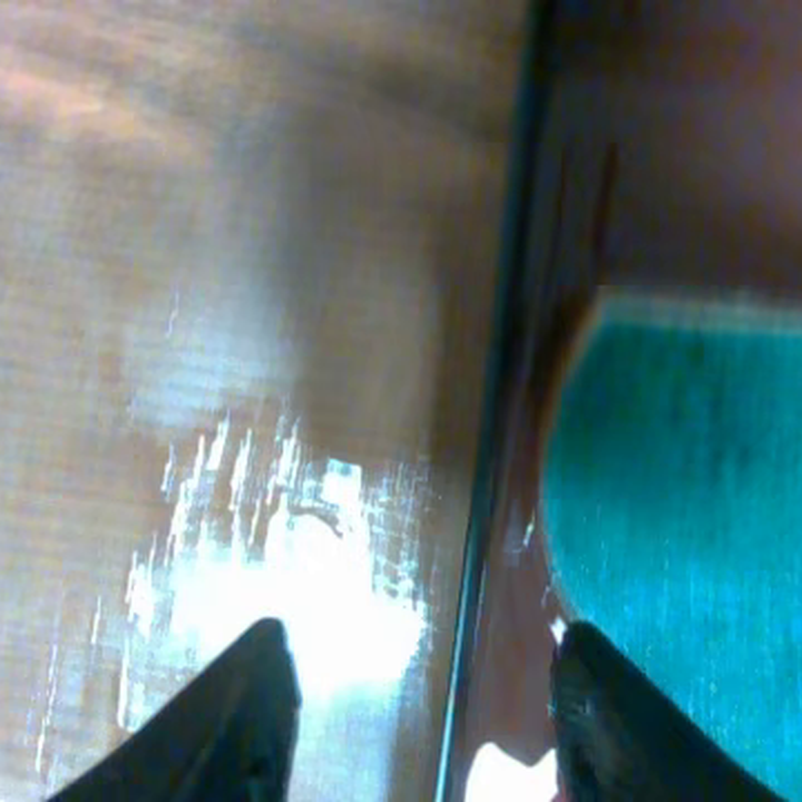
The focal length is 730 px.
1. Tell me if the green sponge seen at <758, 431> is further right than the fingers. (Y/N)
Y
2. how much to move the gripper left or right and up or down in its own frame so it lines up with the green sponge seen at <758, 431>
right: 0.048m, up: 0.024m
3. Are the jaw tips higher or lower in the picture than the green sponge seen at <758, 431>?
lower
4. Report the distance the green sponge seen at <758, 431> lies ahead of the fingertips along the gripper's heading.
0.019m
